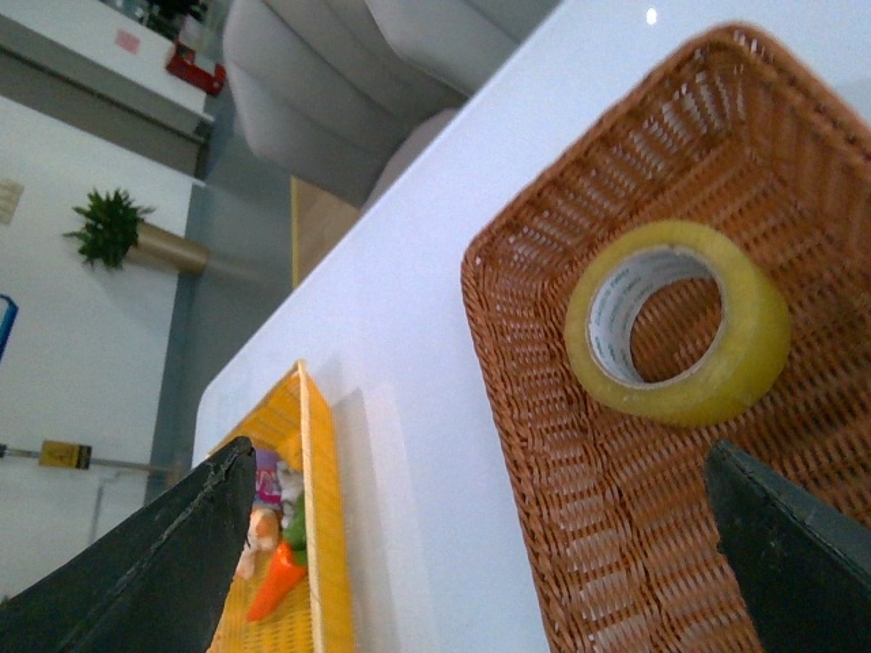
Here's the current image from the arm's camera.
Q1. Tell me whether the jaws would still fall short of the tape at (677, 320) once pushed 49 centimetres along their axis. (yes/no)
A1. No.

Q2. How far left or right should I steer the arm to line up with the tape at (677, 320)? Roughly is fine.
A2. 6 inches right.

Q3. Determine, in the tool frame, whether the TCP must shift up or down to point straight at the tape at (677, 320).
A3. Down.

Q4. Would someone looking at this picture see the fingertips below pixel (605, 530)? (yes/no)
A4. No.

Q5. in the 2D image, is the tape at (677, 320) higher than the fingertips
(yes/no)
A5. Yes.

